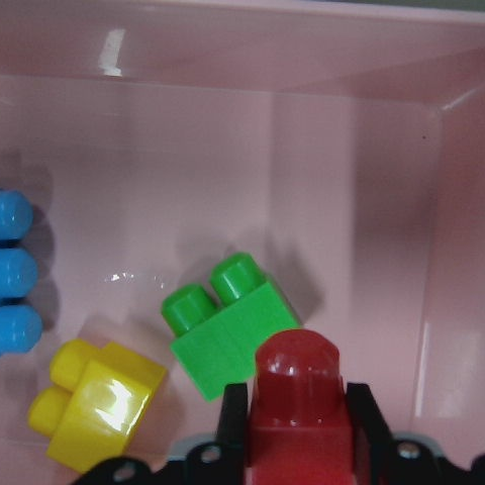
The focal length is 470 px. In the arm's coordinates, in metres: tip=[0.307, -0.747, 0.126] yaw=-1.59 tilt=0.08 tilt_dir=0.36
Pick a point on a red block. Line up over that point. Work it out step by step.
Red block: pixel (298, 421)
Spot straight below the gripper: (296, 411)
Error right in the picture ~ 0.000 m
Error up in the picture ~ 0.006 m (measured in the arm's xy plane; from this camera angle, the point appears below the landing spot)
Picture right, in the arm's axes = (cos(yaw), sin(yaw)) = (cos(-1.59), sin(-1.59)) = (-0.019, -1.000)
Picture up, in the arm's axes = (-sin(yaw), cos(yaw)) = (1.000, -0.019)
Move = error right * picture right + error up * picture up = 0.000 * (-0.019, -1.000) + 0.006 * (1.000, -0.019) = (0.006, 0.000) m
Target = tip + move = (0.307, -0.747) + (0.006, 0.000) = (0.313, -0.747) m
Distance to move = sqrt(0.006**2 + 0.000**2) = 0.006 m
Lined up before the move (within 0.02 m)? 0.006 < 0.02, so yes
